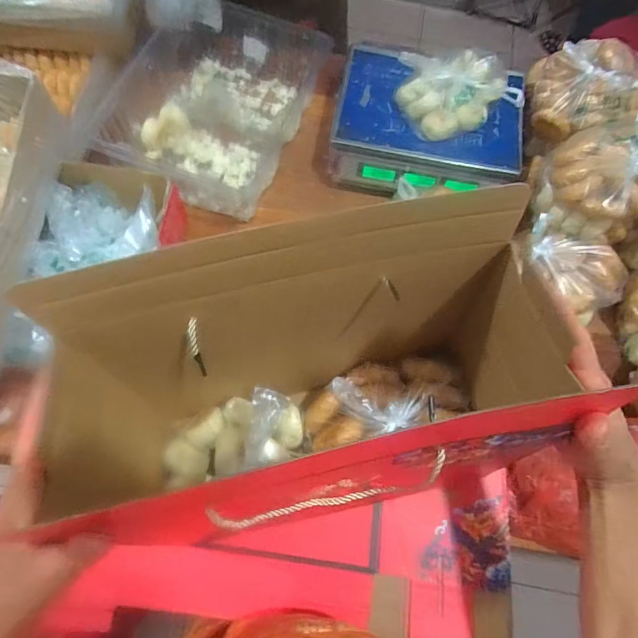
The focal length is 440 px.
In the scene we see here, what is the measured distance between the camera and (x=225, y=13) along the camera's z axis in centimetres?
86.3

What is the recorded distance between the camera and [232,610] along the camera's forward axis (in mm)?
489

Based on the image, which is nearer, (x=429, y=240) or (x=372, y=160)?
(x=429, y=240)

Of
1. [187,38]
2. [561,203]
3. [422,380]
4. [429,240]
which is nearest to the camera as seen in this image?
[429,240]

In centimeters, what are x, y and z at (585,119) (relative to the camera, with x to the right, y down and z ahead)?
(45.4, -34.0, 74.6)

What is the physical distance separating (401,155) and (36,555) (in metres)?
0.74

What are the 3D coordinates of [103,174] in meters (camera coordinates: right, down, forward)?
(-0.353, -0.236, 0.720)

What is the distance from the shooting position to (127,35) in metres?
0.84

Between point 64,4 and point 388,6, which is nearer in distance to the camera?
point 64,4

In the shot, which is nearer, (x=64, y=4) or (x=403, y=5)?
(x=64, y=4)

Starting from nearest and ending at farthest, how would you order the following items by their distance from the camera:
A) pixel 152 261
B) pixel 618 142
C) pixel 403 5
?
1. pixel 152 261
2. pixel 618 142
3. pixel 403 5

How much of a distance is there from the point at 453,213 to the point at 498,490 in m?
0.35

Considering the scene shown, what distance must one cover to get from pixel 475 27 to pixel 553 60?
5.052ft

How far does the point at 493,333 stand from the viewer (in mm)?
393

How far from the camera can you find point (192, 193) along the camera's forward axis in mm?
813

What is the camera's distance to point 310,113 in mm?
921

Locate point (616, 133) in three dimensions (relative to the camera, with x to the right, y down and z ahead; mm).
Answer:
(461, -288, 679)

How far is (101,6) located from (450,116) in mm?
647

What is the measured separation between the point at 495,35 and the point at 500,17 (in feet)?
0.24

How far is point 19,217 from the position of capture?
601mm

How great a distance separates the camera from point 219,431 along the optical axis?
474 mm

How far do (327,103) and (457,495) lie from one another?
79.8cm

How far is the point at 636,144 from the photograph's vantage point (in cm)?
66.8
